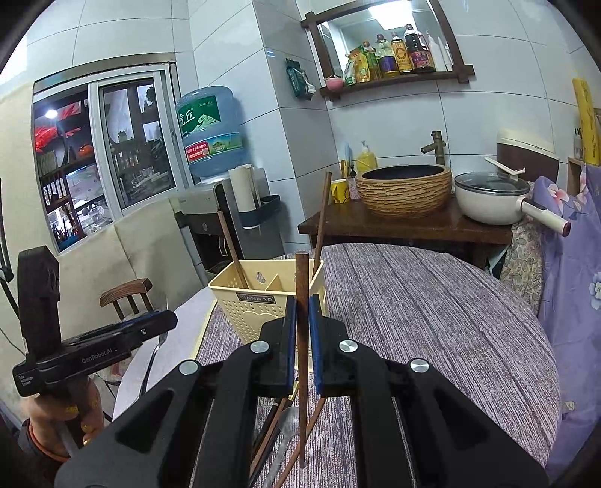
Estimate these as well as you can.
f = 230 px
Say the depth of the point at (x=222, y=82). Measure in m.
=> Approx. 0.870 metres.
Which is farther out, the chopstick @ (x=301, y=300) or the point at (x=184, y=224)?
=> The point at (x=184, y=224).
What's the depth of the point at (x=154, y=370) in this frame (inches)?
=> Approx. 12.8 inches.
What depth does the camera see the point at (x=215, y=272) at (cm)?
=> Approx. 105.3 centimetres.
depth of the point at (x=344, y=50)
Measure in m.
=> Approx. 0.861 metres.
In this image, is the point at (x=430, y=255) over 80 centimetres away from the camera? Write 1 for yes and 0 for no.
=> 0
